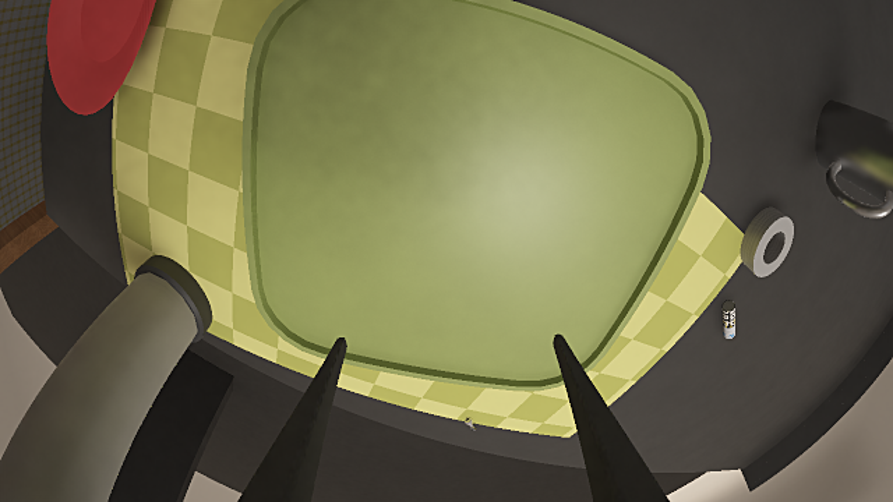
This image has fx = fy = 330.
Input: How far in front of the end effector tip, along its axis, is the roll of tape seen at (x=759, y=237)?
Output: 83 millimetres
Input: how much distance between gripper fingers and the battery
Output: 299 millimetres
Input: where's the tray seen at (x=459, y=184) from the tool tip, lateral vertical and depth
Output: right: 6 millimetres, up: 22 millimetres, forward: 100 millimetres
